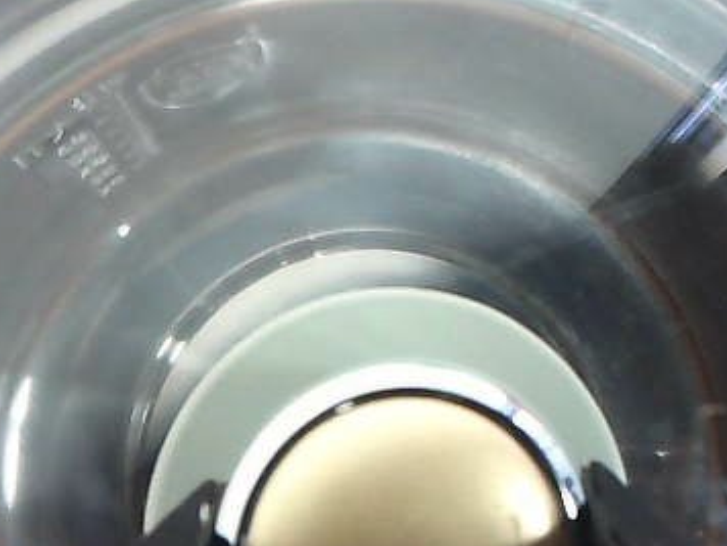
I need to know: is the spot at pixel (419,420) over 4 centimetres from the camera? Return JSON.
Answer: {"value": true}
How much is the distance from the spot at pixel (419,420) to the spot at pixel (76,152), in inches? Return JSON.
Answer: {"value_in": 4.2}
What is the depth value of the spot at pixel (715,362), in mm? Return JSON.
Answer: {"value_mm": 203}
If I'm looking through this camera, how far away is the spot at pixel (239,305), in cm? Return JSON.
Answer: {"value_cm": 21.0}
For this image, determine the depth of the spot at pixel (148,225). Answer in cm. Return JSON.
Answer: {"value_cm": 20.0}
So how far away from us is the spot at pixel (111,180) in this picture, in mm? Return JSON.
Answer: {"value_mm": 190}
